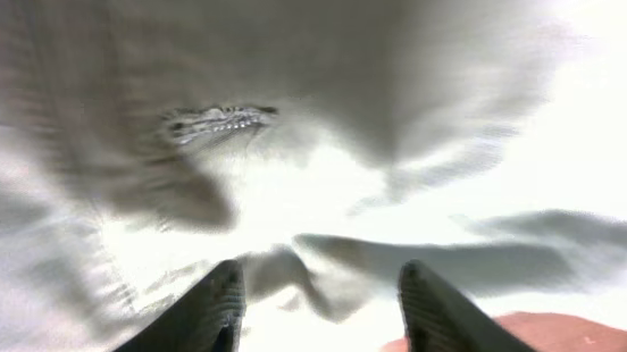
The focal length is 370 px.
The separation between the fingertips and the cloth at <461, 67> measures 0.08 meters.
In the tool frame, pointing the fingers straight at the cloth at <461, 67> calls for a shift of 0.05 meters right and 0.04 meters up.
